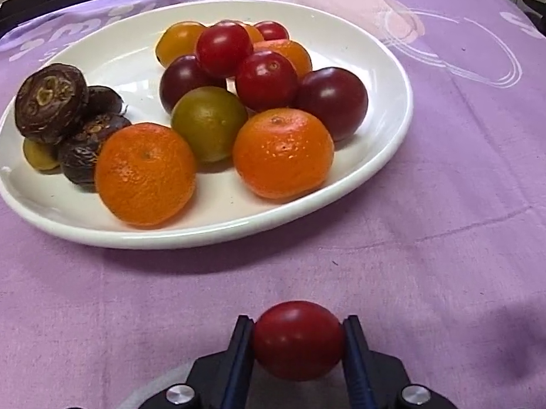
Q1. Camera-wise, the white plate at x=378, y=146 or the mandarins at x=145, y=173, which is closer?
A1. The mandarins

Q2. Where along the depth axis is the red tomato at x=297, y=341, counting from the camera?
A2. 0.105 m

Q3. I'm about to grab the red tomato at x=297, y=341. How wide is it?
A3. 0.028 m

